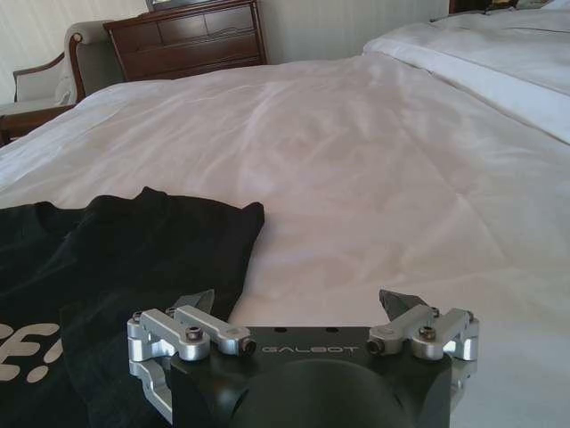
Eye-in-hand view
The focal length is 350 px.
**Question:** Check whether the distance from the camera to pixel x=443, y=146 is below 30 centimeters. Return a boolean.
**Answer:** false

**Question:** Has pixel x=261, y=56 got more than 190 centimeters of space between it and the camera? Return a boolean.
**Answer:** true

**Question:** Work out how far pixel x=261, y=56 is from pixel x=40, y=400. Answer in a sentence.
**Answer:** The distance is about 280.0 centimeters.

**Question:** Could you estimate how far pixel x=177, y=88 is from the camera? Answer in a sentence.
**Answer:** I'd say 107.8 centimeters.

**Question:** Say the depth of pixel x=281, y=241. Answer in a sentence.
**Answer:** I'd estimate 35.9 centimeters.

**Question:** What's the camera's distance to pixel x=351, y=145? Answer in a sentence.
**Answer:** It's 50.9 centimeters away.

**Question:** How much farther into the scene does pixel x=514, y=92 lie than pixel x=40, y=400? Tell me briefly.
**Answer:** 27.9 centimeters, approximately.

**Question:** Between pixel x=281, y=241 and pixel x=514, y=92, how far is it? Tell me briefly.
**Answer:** ~43.5 centimeters

